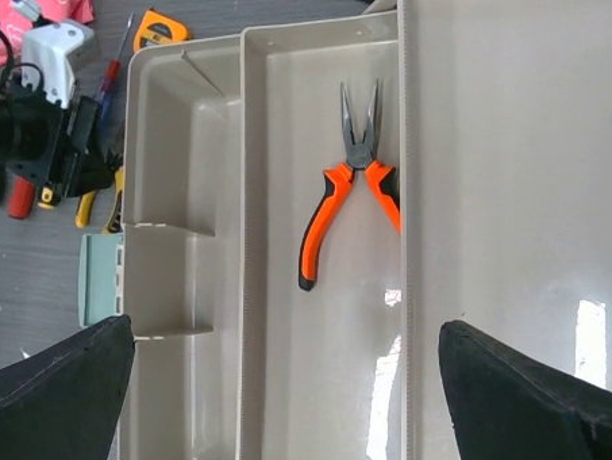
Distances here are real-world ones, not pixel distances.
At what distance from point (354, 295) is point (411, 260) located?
0.305 feet

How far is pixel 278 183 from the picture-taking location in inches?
16.61

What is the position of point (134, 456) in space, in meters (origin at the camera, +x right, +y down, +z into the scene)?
(-0.158, 0.208, 0.469)

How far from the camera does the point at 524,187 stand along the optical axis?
0.316 metres

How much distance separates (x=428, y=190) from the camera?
0.329 metres

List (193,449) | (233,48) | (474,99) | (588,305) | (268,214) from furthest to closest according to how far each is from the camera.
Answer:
(193,449), (233,48), (268,214), (474,99), (588,305)

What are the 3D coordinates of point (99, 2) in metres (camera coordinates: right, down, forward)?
(-0.248, -0.272, 0.643)

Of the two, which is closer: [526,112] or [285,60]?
[526,112]

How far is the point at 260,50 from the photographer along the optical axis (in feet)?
1.383

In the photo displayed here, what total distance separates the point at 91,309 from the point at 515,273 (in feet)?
1.225

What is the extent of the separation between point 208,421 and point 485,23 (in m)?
0.445

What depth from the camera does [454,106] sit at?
1.086 ft

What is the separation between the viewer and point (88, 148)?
0.526 meters

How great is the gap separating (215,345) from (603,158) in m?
0.397

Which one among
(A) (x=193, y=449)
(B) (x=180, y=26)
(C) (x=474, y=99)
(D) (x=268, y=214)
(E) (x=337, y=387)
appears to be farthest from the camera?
(B) (x=180, y=26)

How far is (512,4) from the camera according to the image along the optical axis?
329 millimetres

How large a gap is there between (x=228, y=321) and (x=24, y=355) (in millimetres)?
271

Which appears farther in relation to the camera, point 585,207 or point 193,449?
point 193,449

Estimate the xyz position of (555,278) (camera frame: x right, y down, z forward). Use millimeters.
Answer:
(144, 28, 306)

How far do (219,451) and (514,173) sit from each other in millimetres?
406

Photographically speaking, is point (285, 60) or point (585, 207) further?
point (285, 60)

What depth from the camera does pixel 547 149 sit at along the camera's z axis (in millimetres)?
316

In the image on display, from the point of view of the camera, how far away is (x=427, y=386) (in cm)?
31.2
